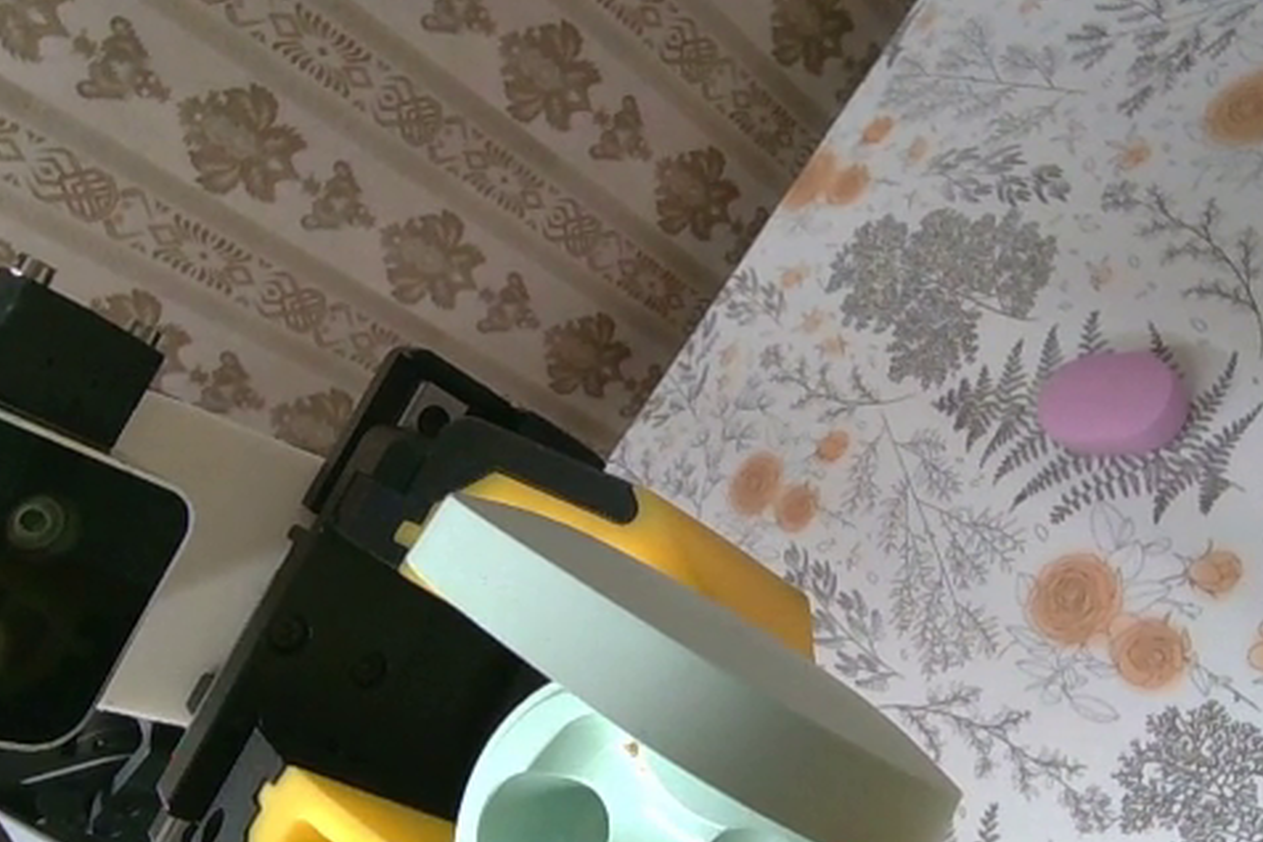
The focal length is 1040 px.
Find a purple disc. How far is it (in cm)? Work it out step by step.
Location: (1110, 401)
Edge pixels: (1036, 403), (1190, 403)
Apparent span = 1190 - 1036 = 154 px
Real span ≈ 6.1 cm
Distance = focal length * real span / apparent span = 1040 * 6.1 / 154 = 41.2 cm
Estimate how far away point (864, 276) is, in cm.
60.9
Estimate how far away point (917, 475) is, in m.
0.523
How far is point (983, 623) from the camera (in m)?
0.463
